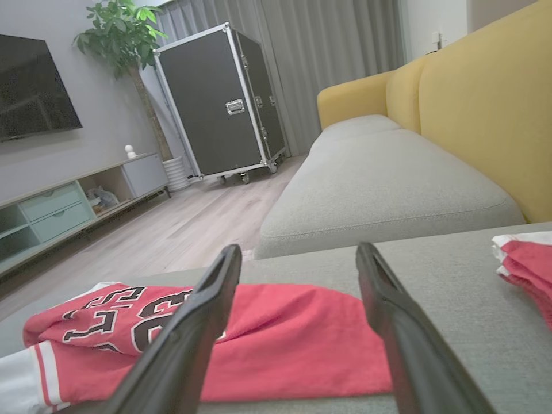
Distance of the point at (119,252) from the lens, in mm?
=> 1884 mm
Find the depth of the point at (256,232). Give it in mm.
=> 1588 mm
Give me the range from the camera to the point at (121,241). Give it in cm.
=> 210.1 cm
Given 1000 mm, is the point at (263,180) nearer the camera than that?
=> no
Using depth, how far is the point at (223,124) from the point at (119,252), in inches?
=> 55.7 in
